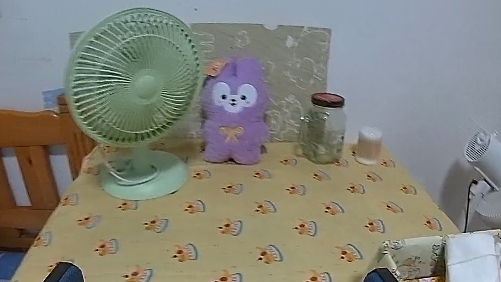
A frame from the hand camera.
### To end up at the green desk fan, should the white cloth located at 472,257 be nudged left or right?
Left.

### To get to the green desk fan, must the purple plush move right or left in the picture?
Left.

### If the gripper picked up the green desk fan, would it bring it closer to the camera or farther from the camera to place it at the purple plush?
Farther.

